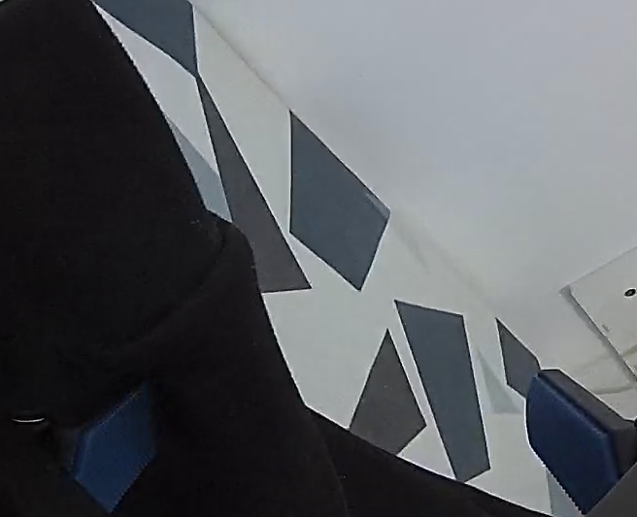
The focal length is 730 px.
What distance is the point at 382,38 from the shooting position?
0.44 m

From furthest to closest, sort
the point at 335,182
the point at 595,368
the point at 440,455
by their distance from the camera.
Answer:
the point at 595,368 → the point at 335,182 → the point at 440,455

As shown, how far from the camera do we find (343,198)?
1.521ft

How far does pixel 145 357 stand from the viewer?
0.13 metres

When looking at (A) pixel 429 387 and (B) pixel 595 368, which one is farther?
(B) pixel 595 368

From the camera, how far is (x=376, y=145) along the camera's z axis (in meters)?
0.50

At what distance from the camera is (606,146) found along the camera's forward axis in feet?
1.65

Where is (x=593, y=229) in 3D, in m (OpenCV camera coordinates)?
(0.223, -0.022, 0.557)

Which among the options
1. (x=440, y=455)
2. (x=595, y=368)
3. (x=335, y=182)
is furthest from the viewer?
(x=595, y=368)

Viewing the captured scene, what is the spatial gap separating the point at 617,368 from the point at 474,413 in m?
0.28

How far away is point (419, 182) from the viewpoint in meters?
0.52

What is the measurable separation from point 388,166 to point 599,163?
0.16 meters

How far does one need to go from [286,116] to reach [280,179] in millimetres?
66

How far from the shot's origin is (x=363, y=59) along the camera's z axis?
1.489ft

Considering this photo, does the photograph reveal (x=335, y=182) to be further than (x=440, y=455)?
Yes

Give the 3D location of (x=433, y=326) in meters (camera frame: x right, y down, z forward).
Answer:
(0.078, 0.047, 0.488)

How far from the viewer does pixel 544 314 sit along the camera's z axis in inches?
24.56

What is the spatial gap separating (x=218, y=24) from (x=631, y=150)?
12.34 inches

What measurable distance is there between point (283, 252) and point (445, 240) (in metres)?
0.22

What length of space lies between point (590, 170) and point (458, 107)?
0.12 m

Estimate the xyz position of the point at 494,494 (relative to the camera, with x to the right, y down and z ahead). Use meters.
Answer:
(0.112, 0.154, 0.441)

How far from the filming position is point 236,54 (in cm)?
43.6

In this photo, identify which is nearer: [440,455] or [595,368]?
[440,455]
